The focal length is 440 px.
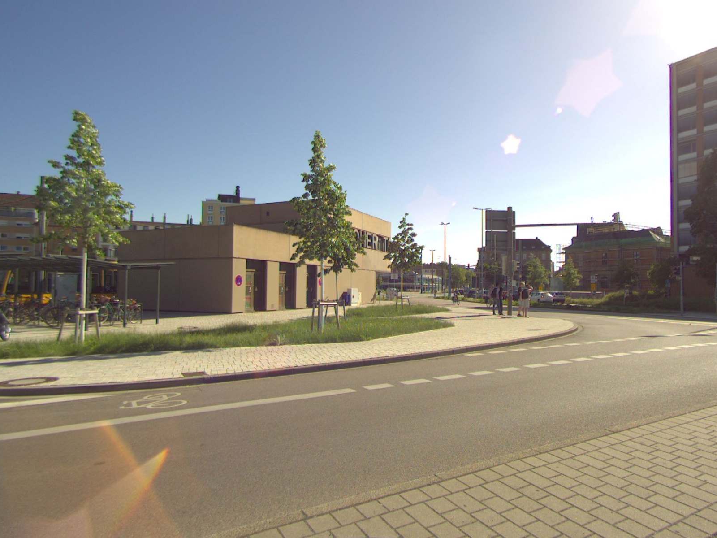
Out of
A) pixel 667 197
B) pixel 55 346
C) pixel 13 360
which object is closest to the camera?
pixel 13 360

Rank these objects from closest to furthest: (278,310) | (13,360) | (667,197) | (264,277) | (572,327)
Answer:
1. (13,360)
2. (572,327)
3. (278,310)
4. (264,277)
5. (667,197)

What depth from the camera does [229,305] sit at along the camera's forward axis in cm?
2328

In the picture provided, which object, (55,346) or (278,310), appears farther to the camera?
(278,310)

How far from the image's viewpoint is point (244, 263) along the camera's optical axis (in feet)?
81.8

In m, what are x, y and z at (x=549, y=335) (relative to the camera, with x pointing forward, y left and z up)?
(13.52, -5.93, -1.97)

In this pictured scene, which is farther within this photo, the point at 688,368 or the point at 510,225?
the point at 510,225

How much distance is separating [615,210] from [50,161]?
1173 inches

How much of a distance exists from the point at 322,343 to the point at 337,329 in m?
1.55

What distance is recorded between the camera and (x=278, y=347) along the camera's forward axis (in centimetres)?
1036

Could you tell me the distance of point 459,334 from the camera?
1249 cm

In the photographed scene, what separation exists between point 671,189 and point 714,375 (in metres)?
81.1

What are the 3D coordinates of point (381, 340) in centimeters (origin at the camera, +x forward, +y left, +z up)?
(1155, -61, -179)

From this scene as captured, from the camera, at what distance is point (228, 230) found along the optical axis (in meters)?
23.5

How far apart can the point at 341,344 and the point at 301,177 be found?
5.71m

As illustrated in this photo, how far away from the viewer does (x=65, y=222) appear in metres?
11.8

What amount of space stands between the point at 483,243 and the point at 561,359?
59.7 feet

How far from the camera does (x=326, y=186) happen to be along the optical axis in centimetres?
1359

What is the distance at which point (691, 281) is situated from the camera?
5878cm

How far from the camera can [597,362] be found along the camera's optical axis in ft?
26.7

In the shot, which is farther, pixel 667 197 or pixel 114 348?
pixel 667 197

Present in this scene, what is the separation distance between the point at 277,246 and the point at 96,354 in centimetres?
1767

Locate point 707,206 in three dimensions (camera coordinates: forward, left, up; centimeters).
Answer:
(4371, -3541, 608)
